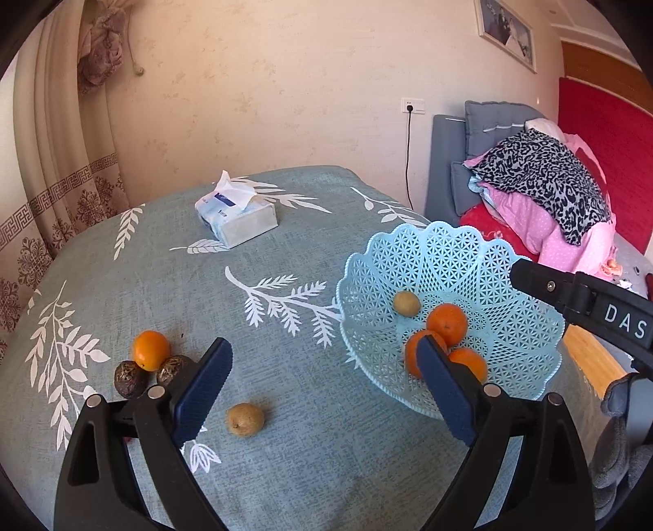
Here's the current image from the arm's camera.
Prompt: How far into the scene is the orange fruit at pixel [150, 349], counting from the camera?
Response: 17.9 centimetres

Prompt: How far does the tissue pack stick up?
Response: 5.6 centimetres

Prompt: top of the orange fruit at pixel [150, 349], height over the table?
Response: 3.2 centimetres

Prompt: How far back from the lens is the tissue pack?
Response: 32.7 centimetres

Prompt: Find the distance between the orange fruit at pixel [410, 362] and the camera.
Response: 17.9 centimetres

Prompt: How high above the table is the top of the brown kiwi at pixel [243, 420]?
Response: 2.2 centimetres

